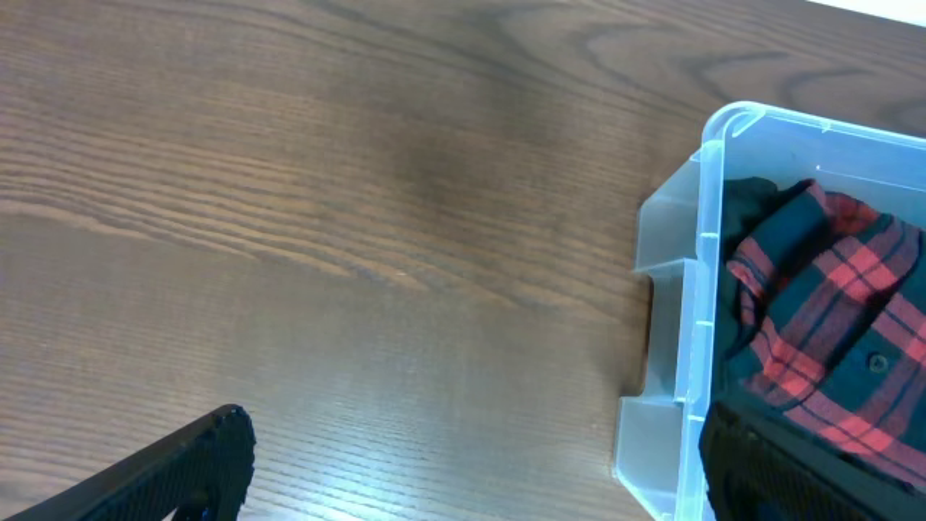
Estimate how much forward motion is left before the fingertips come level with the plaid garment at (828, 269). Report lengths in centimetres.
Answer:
Close to 19 centimeters.
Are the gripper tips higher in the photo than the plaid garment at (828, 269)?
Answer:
No.
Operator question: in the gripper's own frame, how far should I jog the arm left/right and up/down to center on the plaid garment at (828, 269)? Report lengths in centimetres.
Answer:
It's 23 centimeters right and 6 centimeters down in the gripper's frame.
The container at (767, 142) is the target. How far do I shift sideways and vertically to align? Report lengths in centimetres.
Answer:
Roughly 20 centimeters right and 1 centimeter up.
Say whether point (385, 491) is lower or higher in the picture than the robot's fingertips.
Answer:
Point (385, 491) is lower in the picture.
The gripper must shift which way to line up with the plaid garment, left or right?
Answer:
Should be right.
